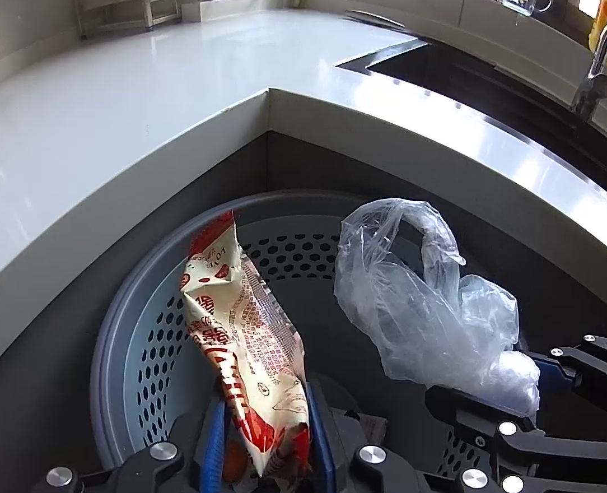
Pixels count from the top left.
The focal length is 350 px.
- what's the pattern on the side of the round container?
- Its side has rows of small dark holes.
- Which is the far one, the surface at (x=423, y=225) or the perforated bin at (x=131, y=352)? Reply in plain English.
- Farther: the perforated bin at (x=131, y=352)
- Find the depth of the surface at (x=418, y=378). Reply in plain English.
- Somewhere near 14.1 cm.
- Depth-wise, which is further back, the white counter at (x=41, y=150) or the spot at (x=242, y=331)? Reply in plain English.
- The white counter is the more distant one.
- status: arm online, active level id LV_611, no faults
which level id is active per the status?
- The active level id is LV_611.
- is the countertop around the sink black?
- No, the countertop is white; the sink is the dark part.
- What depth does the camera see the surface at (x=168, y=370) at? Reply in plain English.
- 22.8 cm from the camera.
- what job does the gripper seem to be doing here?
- It looks like packaging waste is being dropped into a bin.
